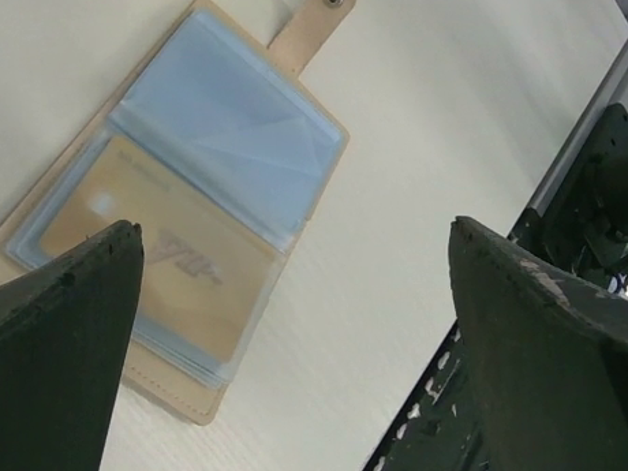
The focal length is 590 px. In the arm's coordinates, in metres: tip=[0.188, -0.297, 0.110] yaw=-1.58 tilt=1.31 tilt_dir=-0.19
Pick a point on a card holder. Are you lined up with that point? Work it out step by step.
Card holder: at (201, 157)
Going straight down, the gripper lands at: (155, 284)
Gap right in the image ≈ 0.016 m
Gap up in the image ≈ 0.053 m
Image right, in the arm's axes = (cos(yaw), sin(yaw)) = (cos(-1.58), sin(-1.58)) = (-0.009, -1.000)
Image up, in the arm's axes = (-sin(yaw), cos(yaw)) = (1.000, -0.009)
Move = gap right × image right + gap up × image up = 0.016 × (-0.009, -1.000) + 0.053 × (1.000, -0.009) = (0.053, -0.016) m
Target = tip + move = (0.188, -0.297) + (0.053, -0.016) = (0.241, -0.313) m
Length of the move = √(0.053² + (-0.016)²) = 0.055 m
Lined up (within 0.02 m)? 0.055 ≥ 0.02, so no
